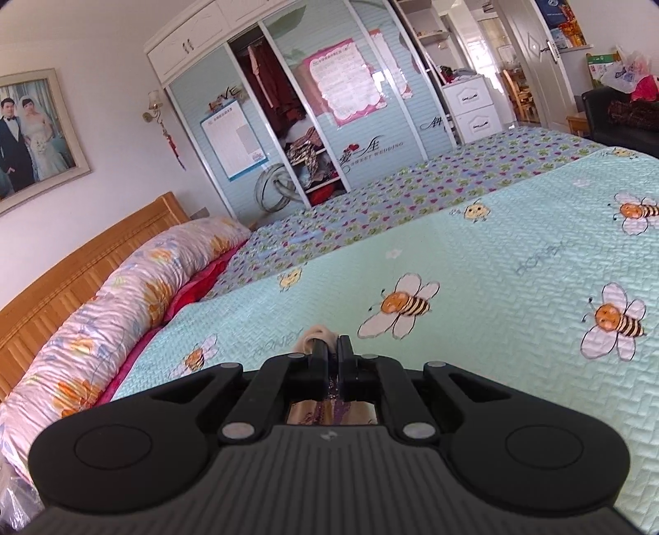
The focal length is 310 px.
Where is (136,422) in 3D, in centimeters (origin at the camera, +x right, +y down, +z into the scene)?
(-4.2, 3.3, 5.0)

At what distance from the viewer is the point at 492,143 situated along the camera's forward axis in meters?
1.211

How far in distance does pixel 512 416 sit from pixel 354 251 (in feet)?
2.743

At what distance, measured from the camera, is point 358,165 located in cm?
230.4

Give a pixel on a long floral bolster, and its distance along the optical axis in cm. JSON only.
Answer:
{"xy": [136, 296], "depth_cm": 94.5}

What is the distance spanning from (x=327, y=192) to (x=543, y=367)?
2.358 m

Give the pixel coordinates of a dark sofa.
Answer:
[599,112]

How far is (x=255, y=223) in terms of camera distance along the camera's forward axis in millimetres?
2593

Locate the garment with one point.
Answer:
(317, 336)

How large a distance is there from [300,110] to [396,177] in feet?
4.547

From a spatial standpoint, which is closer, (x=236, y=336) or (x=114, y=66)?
(x=236, y=336)

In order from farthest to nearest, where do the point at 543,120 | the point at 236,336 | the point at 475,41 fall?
the point at 475,41
the point at 543,120
the point at 236,336

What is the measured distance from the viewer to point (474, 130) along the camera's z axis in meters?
2.000

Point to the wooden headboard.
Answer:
[62, 264]

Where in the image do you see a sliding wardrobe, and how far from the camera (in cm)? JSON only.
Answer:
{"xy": [313, 107], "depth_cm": 212.9}

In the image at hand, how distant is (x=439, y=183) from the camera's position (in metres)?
1.061

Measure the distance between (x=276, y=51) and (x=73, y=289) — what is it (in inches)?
83.70

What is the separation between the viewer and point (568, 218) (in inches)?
19.88

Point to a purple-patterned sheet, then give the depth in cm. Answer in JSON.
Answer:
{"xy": [412, 185], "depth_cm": 117.3}

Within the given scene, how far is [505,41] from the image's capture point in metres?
3.170

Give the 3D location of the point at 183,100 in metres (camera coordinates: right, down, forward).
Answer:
(-1.298, -1.489, 2.178)

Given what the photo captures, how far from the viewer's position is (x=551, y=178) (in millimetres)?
675

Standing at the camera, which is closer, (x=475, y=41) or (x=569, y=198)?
(x=569, y=198)
